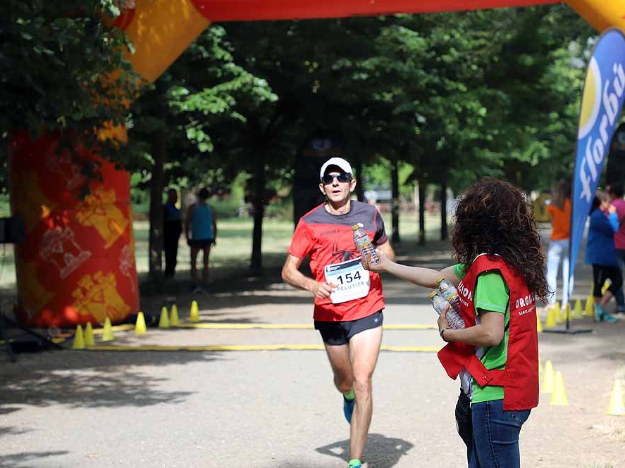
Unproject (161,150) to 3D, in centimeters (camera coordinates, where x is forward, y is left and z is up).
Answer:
(1905, 276, 152)

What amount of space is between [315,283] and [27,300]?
8224 millimetres

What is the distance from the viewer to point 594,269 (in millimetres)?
14267

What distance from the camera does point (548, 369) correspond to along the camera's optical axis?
8965mm

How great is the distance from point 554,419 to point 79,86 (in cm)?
523

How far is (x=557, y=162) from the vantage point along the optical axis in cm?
4570

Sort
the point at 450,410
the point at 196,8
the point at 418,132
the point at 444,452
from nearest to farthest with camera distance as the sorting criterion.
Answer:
the point at 444,452 → the point at 450,410 → the point at 196,8 → the point at 418,132

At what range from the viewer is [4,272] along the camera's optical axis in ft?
86.6

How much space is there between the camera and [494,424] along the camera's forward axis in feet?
13.6

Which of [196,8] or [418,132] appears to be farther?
[418,132]

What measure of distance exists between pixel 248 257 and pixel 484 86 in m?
9.29

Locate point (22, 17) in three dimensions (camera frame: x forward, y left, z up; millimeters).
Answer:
(9497, 2642, 1980)

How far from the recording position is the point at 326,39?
65.2ft

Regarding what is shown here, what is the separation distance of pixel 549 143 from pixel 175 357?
111ft

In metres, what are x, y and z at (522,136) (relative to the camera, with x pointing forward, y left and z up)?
(29.58, -5.97, 2.79)

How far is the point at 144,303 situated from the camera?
1710cm

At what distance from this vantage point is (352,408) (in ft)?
22.1

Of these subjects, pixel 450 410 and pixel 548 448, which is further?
pixel 450 410

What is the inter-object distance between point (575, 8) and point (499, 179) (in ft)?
27.2

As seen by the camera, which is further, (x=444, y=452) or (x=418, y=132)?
(x=418, y=132)

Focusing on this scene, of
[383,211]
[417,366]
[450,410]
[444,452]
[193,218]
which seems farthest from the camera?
[383,211]

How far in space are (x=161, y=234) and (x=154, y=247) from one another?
0.41 meters

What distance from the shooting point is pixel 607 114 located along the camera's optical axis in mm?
10651
